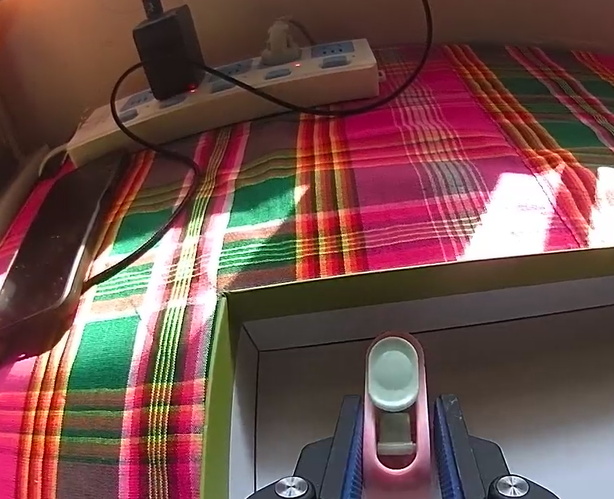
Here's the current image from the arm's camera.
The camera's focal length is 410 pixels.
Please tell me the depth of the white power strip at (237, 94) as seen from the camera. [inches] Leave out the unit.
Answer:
11.1
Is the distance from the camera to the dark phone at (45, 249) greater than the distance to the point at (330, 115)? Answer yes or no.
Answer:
No.
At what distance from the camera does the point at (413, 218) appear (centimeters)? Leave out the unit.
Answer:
18.5
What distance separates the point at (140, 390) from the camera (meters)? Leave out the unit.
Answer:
0.152
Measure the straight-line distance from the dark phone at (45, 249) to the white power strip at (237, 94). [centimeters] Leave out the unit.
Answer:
16.4
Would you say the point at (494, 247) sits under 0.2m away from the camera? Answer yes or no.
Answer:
Yes.
